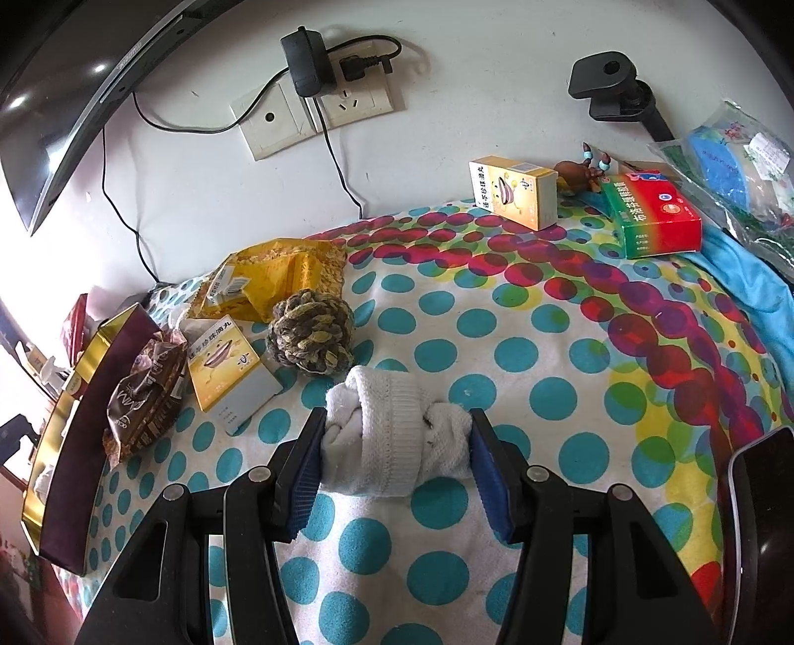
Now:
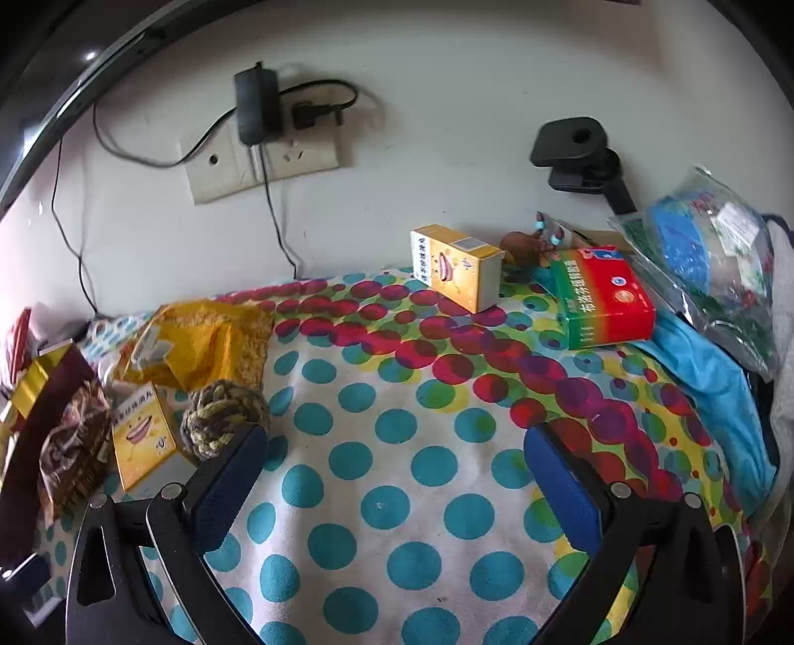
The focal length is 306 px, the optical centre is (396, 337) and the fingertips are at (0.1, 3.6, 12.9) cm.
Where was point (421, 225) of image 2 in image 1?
[477, 157]
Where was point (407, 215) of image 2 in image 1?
[463, 150]
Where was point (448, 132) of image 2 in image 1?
[490, 73]
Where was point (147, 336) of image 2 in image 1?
[222, 274]
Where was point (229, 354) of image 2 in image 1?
[307, 278]
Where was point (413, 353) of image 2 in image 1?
[485, 264]
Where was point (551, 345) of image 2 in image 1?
[610, 255]
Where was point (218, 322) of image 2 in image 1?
[294, 252]
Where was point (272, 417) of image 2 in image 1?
[356, 327]
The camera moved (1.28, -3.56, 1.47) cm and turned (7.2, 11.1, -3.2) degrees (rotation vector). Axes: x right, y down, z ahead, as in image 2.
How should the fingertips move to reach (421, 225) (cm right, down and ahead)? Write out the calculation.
Same point in image 1: (477, 157)
Lens distortion: too large to triangulate
Depth ≈ 30.1 cm
Right of the camera ≈ 2.6 cm
Down from the camera ≈ -11.5 cm
Offset = (right, down, depth) - fingertips = (2.6, -11.5, 30.1) - (0.1, 3.6, 12.9) = (2.5, -15.1, 17.2) cm
Between the fingers? no
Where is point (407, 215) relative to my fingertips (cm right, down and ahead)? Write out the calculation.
Same point in image 1: (463, 150)
Lens distortion: too large to triangulate
Depth ≈ 29.3 cm
Right of the camera ≈ 1.2 cm
Down from the camera ≈ -12.3 cm
Offset = (right, down, depth) - fingertips = (1.2, -12.3, 29.3) - (0.1, 3.6, 12.9) = (1.1, -15.9, 16.4) cm
Between the fingers? no
